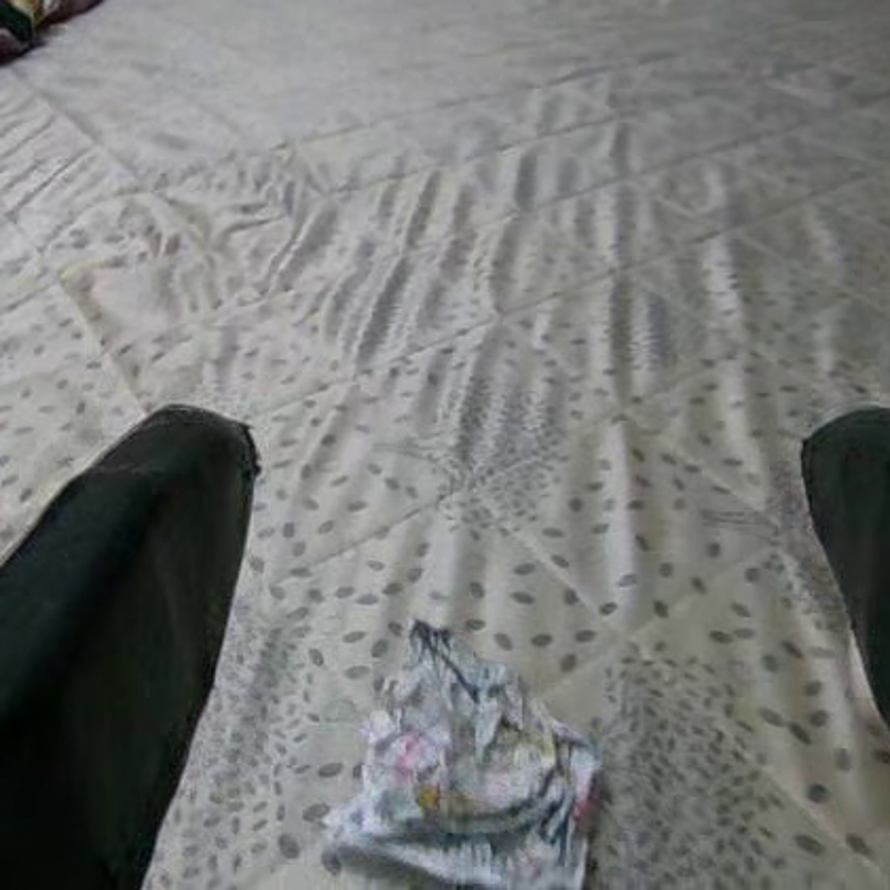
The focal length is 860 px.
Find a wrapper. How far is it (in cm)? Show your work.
Position in the image: (470, 785)
Edge pixels: (366, 739), (591, 802)
Span in pixels = sqrt((591 - 366)^2 + (802 - 739)^2) = 234 px
Real span: about 7.5 cm
Depth = focal length * real span / span in pixels = 860 * 7.5 / 234 = 27.6 cm
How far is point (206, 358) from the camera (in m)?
0.461
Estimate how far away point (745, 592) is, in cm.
34.5
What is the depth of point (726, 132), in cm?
70.8
